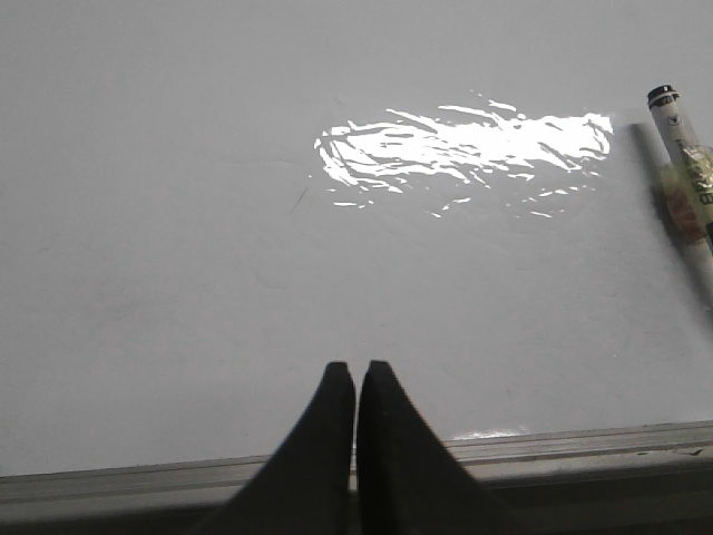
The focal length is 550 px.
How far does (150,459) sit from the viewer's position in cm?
24.5

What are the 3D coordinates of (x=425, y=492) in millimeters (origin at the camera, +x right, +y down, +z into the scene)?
(9, 31, 69)

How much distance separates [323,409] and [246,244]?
197 mm

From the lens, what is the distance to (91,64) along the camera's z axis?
0.998ft

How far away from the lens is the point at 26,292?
0.261 m

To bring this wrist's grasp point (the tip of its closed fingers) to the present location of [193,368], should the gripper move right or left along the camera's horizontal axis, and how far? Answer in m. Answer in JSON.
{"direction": "left", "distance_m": 0.076}

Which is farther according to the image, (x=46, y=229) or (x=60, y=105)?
(x=60, y=105)

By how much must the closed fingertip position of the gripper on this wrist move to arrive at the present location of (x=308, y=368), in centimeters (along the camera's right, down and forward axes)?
(-2.3, 2.6, 14.6)

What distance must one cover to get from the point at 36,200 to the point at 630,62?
33.9cm

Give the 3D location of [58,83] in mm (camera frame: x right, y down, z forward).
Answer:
(-161, -87, 299)

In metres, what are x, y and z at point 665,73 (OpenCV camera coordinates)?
(0.184, -0.103, 0.332)

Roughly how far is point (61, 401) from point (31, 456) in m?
0.025

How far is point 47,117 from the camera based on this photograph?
0.291m

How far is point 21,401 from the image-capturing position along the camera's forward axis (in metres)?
0.247

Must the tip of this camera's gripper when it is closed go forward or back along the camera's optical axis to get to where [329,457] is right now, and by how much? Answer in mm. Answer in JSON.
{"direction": "back", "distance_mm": 40}

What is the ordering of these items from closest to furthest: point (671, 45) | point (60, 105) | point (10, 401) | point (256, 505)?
1. point (256, 505)
2. point (10, 401)
3. point (60, 105)
4. point (671, 45)

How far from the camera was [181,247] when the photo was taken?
10.81 inches

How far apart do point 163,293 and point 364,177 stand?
0.118 meters

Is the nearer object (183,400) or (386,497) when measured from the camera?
(386,497)

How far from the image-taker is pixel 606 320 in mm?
281

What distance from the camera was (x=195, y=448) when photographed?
248 mm

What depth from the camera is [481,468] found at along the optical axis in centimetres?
25.6

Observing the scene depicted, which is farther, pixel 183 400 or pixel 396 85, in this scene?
pixel 396 85

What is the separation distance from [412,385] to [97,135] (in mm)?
207

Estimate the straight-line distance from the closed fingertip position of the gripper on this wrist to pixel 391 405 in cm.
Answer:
2.5

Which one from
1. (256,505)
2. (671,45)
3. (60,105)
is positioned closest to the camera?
(256,505)

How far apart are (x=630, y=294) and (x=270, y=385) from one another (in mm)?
188
